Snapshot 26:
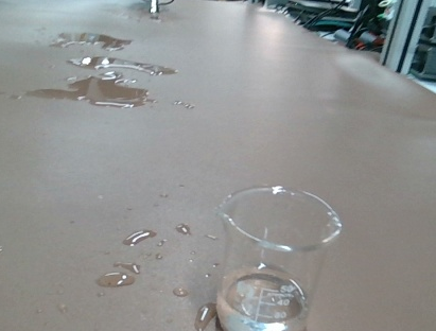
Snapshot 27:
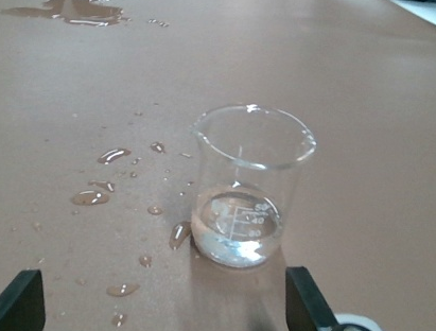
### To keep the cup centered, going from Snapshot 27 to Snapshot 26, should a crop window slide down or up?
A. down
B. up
A.

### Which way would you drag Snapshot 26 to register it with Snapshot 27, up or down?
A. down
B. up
B.

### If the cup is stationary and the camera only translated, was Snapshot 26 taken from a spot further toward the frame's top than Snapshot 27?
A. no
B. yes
B.

